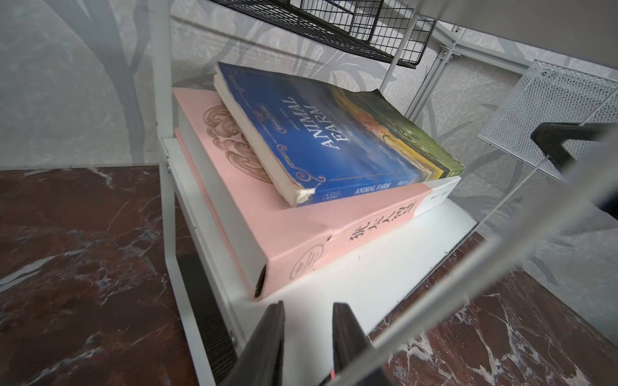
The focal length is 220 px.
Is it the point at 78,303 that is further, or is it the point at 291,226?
the point at 78,303

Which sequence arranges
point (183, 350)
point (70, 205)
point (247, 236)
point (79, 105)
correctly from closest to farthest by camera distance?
point (247, 236)
point (183, 350)
point (70, 205)
point (79, 105)

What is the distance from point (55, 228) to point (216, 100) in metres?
0.279

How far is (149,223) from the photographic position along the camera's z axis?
1.043 feet

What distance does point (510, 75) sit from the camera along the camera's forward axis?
23.15 inches

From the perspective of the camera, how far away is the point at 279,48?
440mm

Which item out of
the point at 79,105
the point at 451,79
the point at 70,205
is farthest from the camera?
the point at 451,79

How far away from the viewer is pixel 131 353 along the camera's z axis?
0.210 m

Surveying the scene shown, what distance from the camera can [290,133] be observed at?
15.4 centimetres

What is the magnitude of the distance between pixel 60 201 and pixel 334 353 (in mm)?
421

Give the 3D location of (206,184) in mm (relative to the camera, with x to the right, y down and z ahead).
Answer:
(-69, -5, 146)

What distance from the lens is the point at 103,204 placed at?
315 mm

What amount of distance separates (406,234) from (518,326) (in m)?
0.410

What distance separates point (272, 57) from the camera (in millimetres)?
445

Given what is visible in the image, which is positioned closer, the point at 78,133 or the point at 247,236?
the point at 247,236

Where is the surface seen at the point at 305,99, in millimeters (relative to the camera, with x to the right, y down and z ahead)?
(-2, -84, 209)

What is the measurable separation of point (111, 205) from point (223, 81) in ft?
0.933

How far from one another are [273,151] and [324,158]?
0.116 feet

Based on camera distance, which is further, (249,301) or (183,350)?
(183,350)

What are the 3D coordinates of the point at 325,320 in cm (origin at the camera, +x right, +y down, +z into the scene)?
(1.0, 6.6, 11.8)

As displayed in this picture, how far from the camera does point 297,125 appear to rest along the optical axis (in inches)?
6.54

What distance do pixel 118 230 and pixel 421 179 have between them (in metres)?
0.380

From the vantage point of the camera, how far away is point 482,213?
0.674 metres
